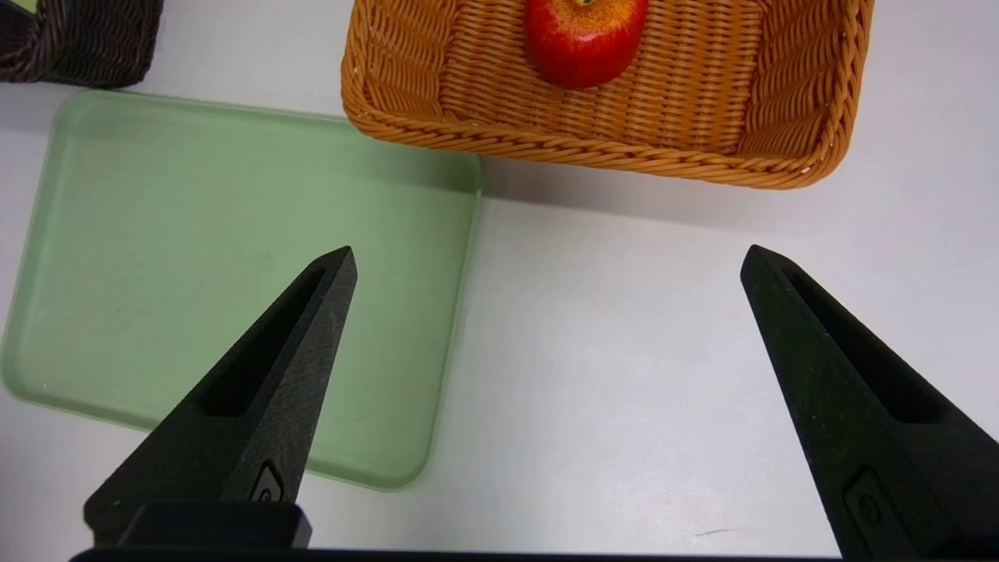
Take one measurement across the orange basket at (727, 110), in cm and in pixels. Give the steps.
Physical size ≈ 29.0 cm
Opposite edges: (343, 94), (858, 94)
Size in pixels = 858 - 343 = 515 px
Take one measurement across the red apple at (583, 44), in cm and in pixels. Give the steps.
Physical size ≈ 6.9 cm
Opposite edges: (526, 44), (638, 44)
Size in pixels = 638 - 526 = 112 px
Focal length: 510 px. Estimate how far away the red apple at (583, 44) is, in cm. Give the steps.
Distance from the camera = focal length · physical size / size in pixels = 510 · 6.9 / 112 = 31.4 cm
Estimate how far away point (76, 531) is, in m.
0.407
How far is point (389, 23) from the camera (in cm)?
33.1
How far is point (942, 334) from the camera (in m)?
0.335
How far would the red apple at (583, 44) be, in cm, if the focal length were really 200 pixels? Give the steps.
Distance from the camera = focal length · physical size / size in pixels = 200 · 6.9 / 112 = 12.3 cm
